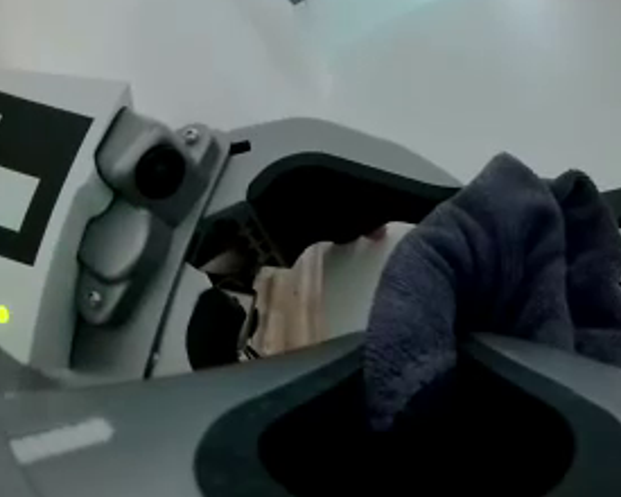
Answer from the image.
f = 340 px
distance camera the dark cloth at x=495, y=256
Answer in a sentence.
The dark cloth at x=495, y=256 is at a depth of 101 mm.
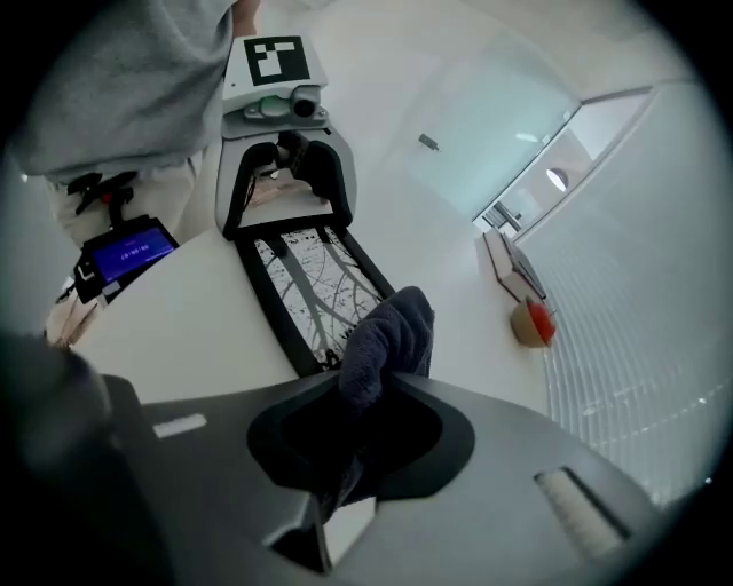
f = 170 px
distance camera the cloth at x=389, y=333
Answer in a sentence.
The cloth at x=389, y=333 is at a depth of 114 mm.
